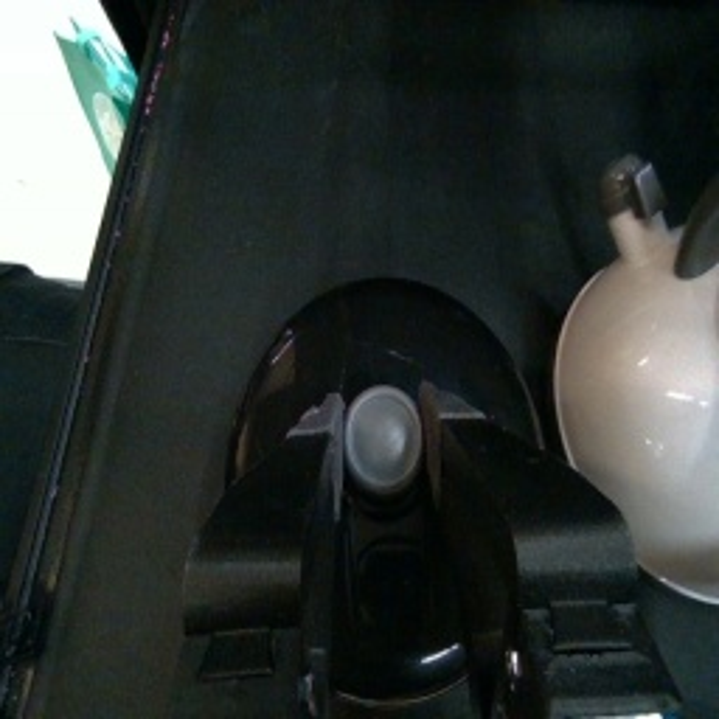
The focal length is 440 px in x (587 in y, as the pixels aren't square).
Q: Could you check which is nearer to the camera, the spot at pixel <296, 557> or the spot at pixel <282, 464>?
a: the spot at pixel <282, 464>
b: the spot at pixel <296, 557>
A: b
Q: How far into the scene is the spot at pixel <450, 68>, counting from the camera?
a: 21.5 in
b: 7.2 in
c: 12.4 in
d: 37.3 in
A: c
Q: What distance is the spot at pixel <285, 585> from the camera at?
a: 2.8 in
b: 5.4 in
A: a
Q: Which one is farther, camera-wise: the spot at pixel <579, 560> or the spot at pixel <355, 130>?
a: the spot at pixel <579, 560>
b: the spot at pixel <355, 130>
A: b
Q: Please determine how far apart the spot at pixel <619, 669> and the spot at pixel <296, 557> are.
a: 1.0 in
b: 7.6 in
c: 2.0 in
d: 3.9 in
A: c
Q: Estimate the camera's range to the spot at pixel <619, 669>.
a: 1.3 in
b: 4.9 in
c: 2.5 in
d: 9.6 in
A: c
